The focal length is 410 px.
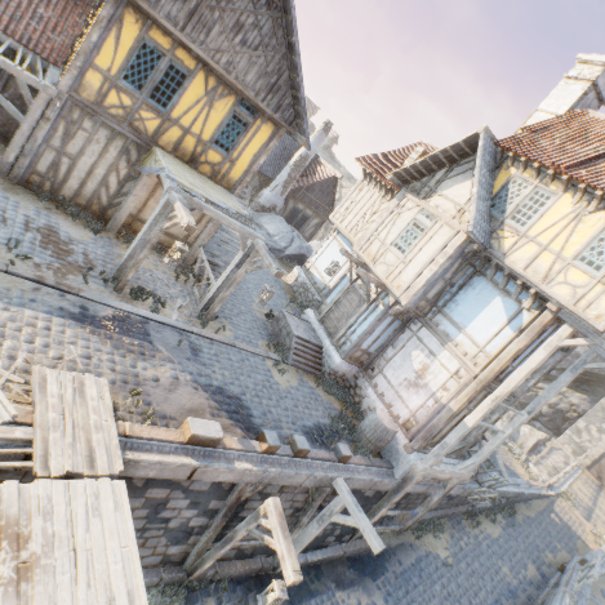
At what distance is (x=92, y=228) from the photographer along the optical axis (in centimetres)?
1229

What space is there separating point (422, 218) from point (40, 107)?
39.1 feet

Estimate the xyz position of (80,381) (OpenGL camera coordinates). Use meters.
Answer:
(-3.88, -1.35, -7.44)

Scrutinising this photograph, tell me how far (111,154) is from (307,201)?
1719cm

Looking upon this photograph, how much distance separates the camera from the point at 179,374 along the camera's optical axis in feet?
32.4

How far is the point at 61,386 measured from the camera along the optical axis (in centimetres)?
716

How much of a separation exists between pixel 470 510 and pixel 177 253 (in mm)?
16681

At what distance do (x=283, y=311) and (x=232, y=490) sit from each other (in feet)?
23.8

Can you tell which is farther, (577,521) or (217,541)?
(577,521)

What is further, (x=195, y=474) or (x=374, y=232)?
(x=374, y=232)

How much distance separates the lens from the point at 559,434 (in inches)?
1633

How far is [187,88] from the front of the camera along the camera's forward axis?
463 inches

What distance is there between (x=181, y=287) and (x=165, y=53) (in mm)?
6723

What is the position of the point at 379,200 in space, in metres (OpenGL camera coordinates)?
(3.50, 4.63, -18.25)

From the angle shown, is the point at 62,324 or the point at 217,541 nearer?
the point at 62,324

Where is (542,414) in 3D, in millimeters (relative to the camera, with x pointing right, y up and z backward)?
(24000, -11089, -41279)

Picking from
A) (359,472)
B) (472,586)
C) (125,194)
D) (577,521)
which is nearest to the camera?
(359,472)

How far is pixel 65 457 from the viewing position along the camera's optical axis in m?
6.24

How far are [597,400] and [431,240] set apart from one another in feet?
121

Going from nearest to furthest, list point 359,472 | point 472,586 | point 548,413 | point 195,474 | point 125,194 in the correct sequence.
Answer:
point 195,474, point 359,472, point 125,194, point 472,586, point 548,413

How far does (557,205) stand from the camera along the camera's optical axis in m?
11.6

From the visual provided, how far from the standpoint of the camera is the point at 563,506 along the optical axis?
23184mm

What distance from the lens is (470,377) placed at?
1240 centimetres
